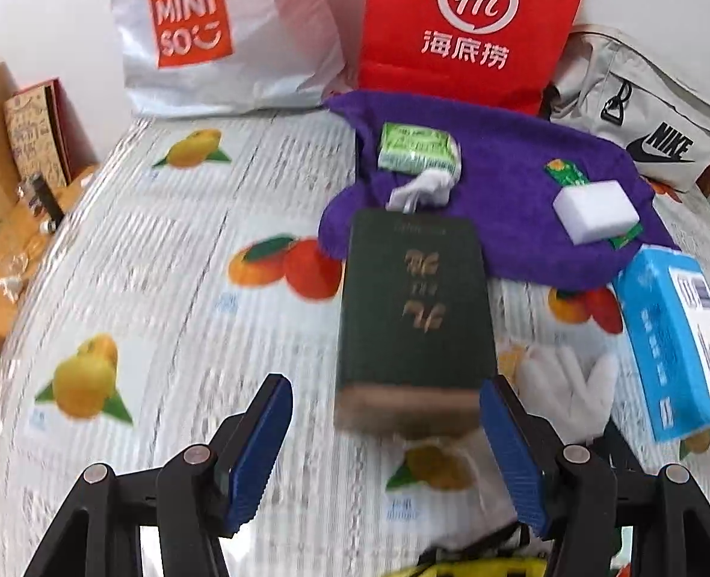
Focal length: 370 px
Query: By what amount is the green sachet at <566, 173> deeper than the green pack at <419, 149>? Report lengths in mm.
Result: 46 mm
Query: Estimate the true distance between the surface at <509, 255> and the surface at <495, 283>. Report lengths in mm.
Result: 31 mm
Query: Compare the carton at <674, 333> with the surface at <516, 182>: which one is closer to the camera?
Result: the carton at <674, 333>
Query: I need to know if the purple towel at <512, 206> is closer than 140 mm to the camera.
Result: nope
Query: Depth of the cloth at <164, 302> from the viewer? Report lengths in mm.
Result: 238 mm
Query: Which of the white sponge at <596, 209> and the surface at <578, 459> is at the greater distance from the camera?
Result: the white sponge at <596, 209>
